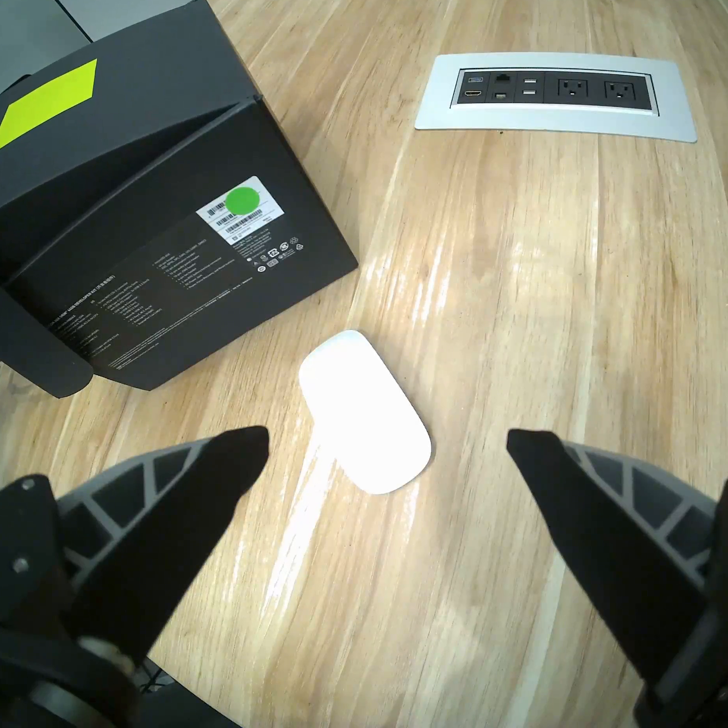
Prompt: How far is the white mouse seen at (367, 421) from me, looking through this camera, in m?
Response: Roughly 0.247 metres

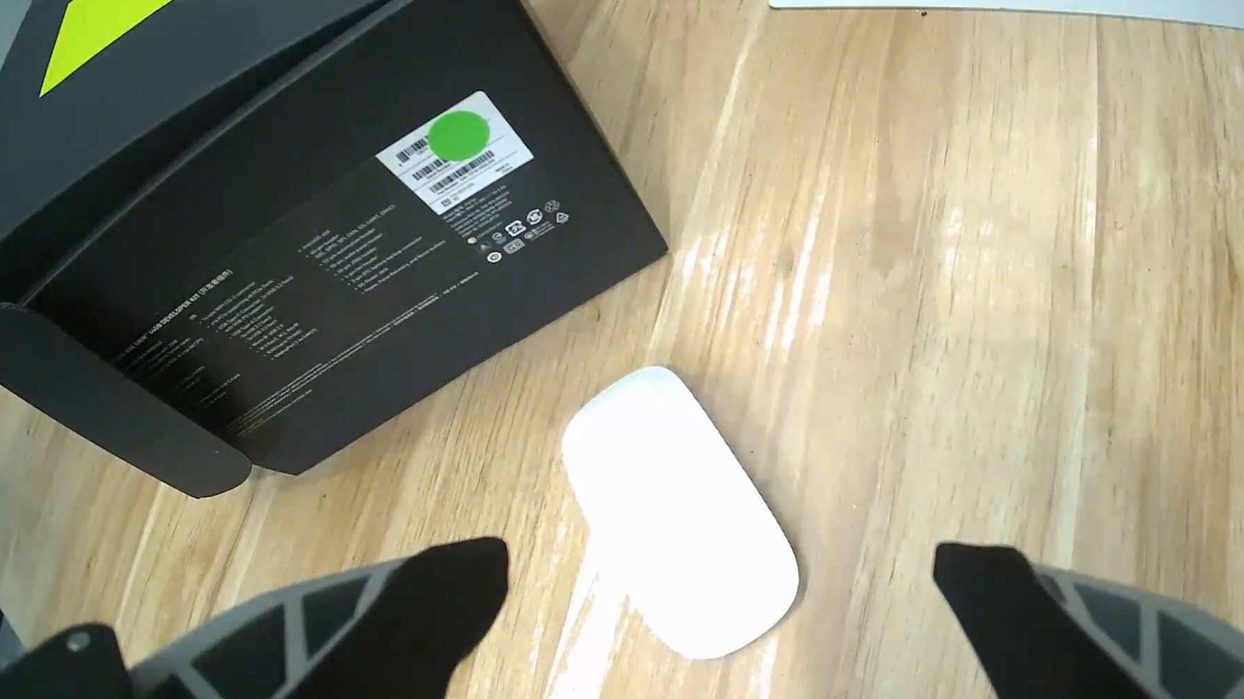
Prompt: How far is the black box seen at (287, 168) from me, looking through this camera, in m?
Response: Roughly 0.181 metres

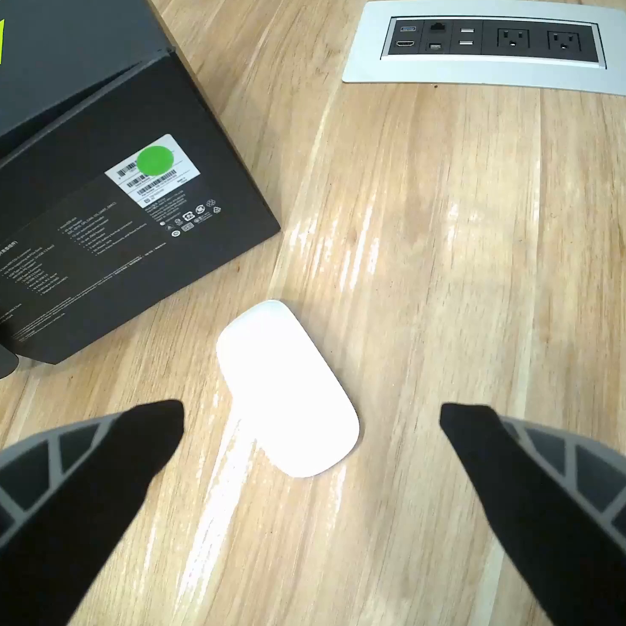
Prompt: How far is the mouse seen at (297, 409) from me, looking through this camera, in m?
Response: Roughly 0.245 metres

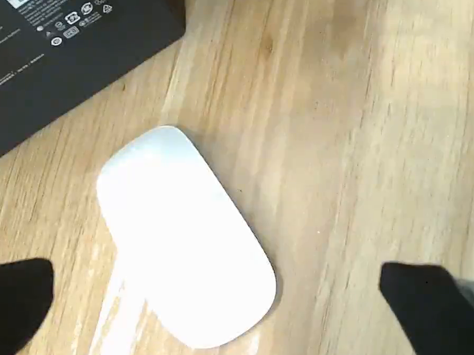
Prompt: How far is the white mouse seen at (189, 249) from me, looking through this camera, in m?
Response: Roughly 0.244 metres

